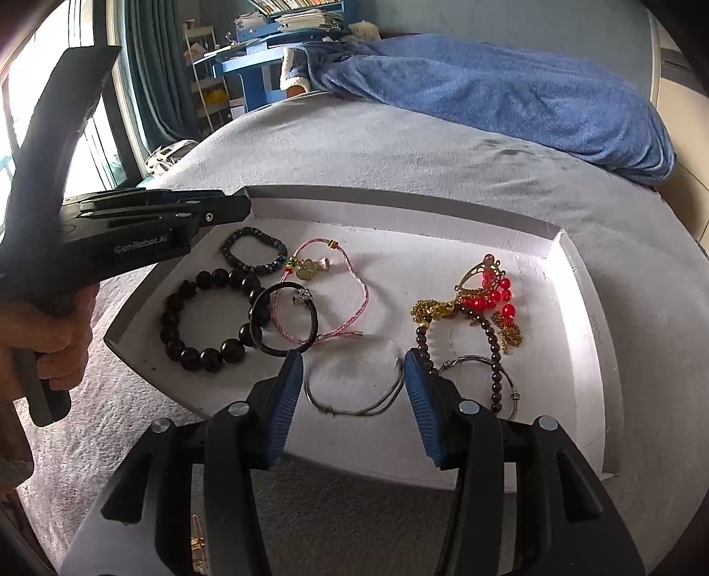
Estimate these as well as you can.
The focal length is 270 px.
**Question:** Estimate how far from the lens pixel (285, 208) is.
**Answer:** 24.1 centimetres

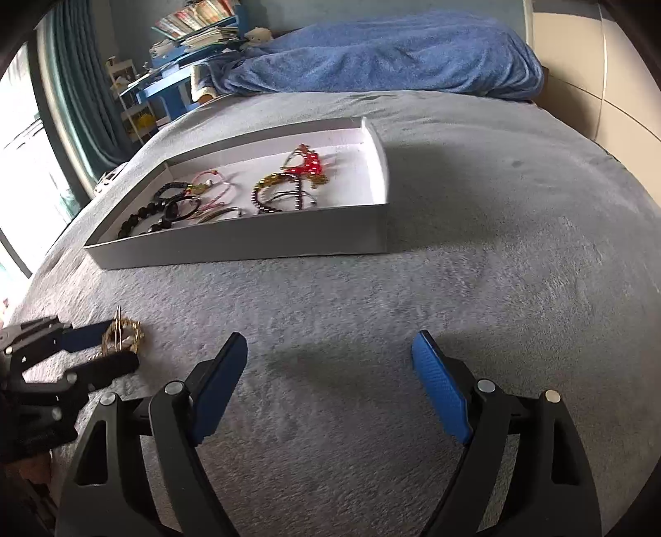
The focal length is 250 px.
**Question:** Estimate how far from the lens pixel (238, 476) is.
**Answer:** 7.9 centimetres

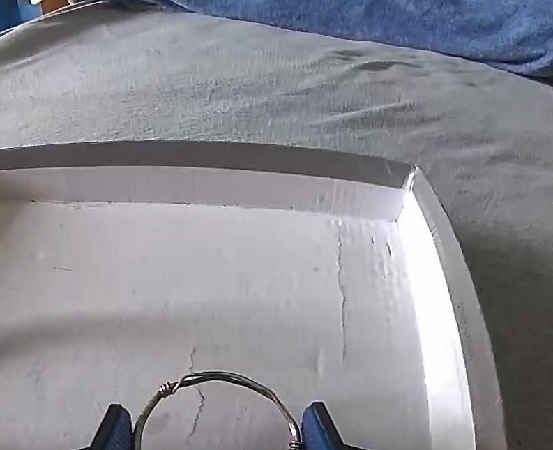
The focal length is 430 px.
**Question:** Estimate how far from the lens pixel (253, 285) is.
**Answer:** 18.2 centimetres

